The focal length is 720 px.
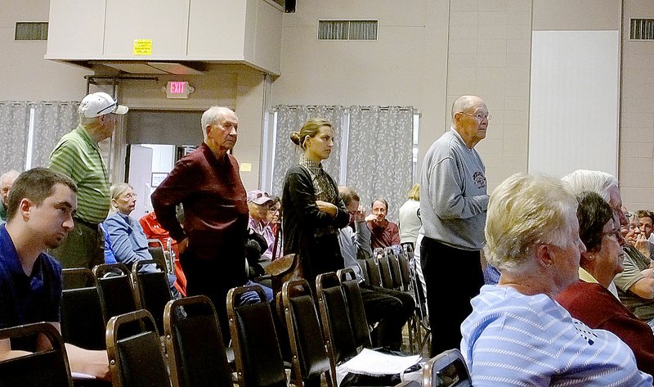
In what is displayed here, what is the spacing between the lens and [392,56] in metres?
8.28

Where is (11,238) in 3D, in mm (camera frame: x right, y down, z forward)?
(-785, 112, 1793)

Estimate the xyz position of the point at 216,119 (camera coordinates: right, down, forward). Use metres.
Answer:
(-0.49, -0.33, 3.19)

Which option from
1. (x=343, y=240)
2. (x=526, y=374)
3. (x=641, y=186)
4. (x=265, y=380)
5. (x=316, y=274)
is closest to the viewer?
(x=526, y=374)

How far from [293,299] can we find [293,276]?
0.72 meters

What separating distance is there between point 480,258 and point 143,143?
6.25 m

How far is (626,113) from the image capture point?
7.77 meters

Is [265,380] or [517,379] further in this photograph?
[265,380]

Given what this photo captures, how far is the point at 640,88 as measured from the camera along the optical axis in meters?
7.77

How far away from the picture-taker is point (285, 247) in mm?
3248

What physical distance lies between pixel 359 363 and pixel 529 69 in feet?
20.0

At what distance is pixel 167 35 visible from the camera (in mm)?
7746

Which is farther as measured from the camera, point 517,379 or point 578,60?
point 578,60

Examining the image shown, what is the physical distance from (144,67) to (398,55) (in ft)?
9.53

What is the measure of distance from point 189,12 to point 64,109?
86.3 inches

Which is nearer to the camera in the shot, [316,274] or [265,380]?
[265,380]

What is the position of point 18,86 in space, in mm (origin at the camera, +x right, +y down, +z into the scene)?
(-3842, -1333, 8961)

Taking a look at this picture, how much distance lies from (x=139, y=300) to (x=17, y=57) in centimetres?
721

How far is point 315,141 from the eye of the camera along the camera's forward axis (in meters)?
3.28

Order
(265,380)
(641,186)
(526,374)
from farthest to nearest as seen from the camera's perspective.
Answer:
(641,186) → (265,380) → (526,374)

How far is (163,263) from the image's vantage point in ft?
15.7

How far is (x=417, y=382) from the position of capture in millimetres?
1247

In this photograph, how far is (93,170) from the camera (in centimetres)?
324
